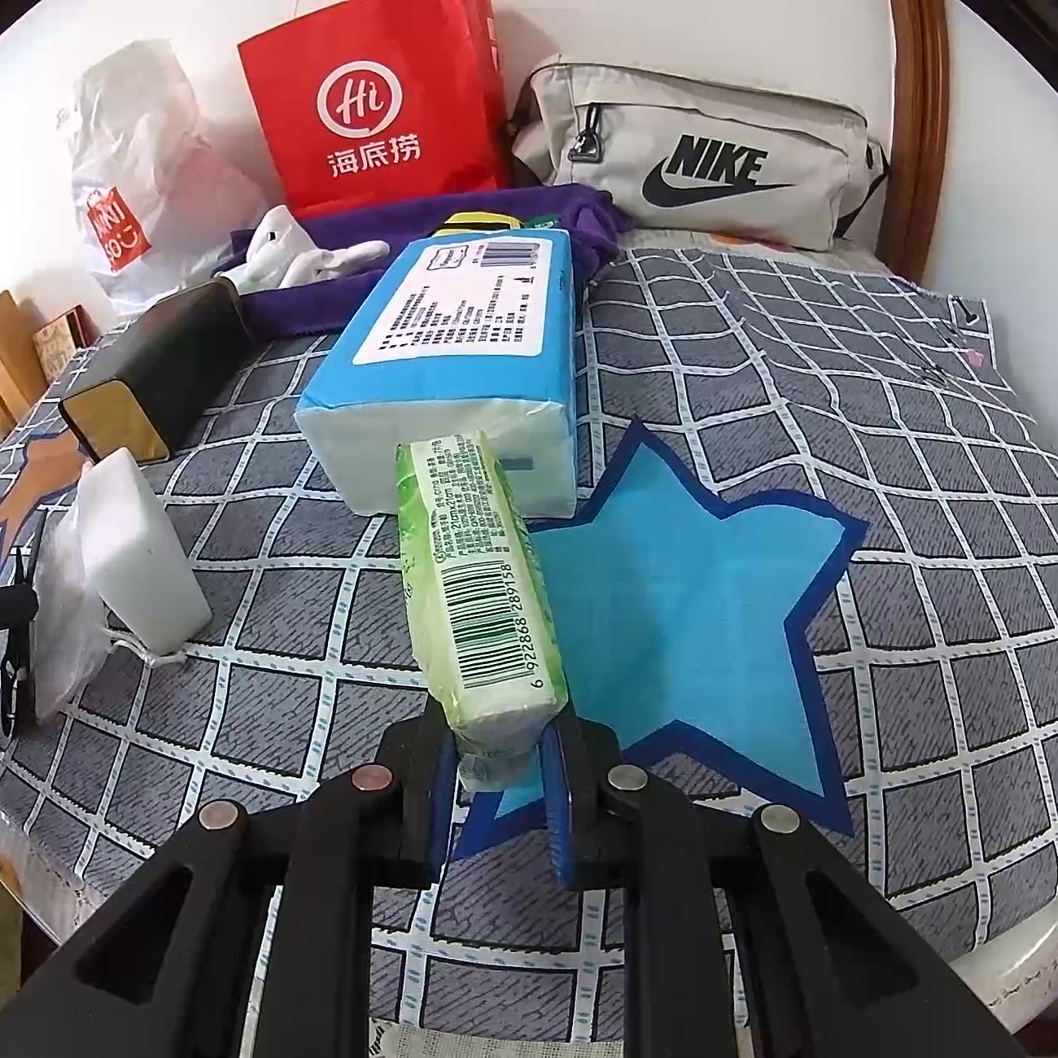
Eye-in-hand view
the way the grey Nike pouch has to move sideways to be horizontally centred in the shot: left.
The translation of the big blue tissue pack at (459, 343) that puts it where the grey Nike pouch at (699, 155) is, in camera coordinates, is 18.5 centimetres right, 27.5 centimetres up and 15.0 centimetres forward.
toward the big blue tissue pack, the camera-relative depth direction for the green tissue packet: farther
The grey Nike pouch, when compared with the green tissue packet in the photo, sits on the right.
Along the image's vertical axis, the big blue tissue pack is displaced from the green tissue packet in this direction: up.
